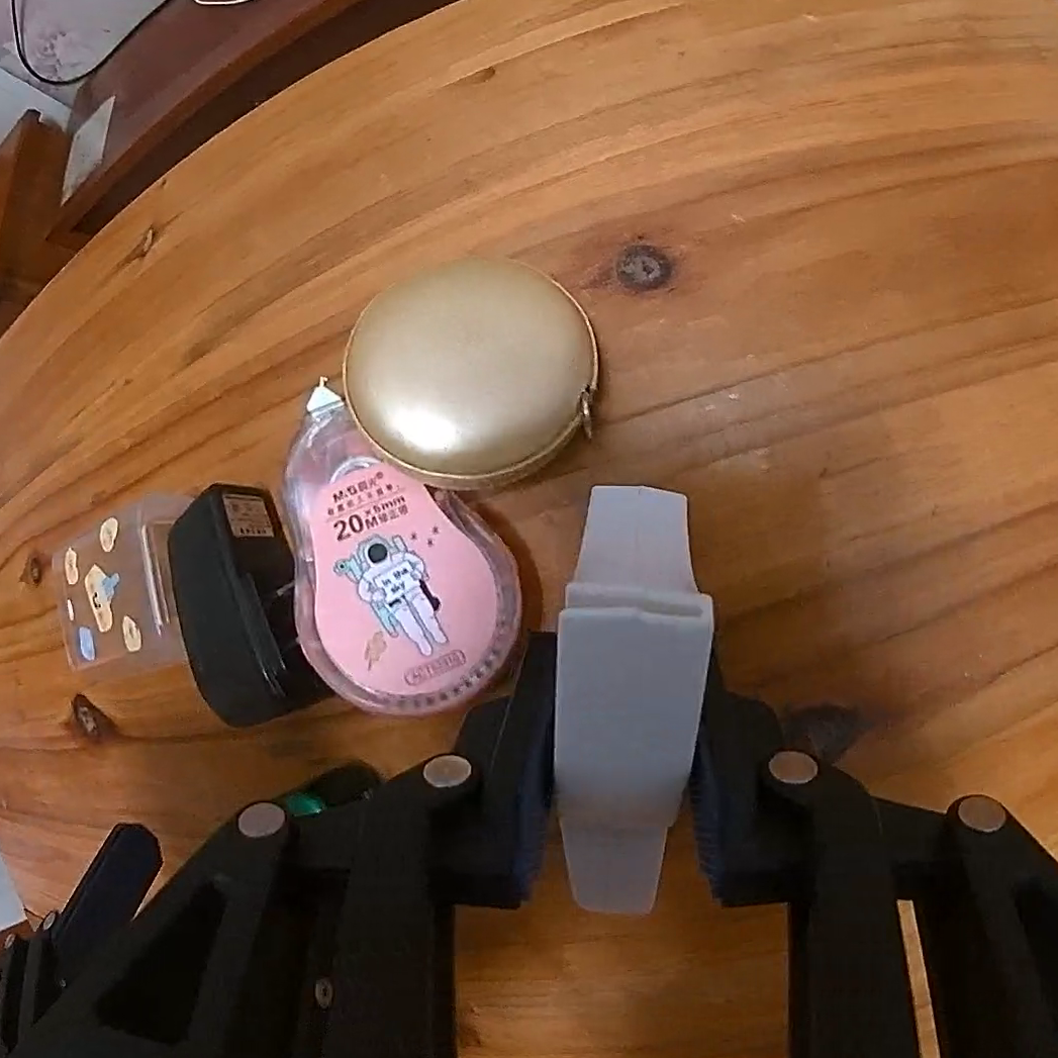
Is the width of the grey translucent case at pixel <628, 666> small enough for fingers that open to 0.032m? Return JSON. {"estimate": true}
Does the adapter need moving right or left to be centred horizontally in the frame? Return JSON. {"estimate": "right"}
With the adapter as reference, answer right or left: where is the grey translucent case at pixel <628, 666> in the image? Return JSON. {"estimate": "right"}
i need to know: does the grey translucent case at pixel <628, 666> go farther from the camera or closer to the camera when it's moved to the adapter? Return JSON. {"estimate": "farther"}
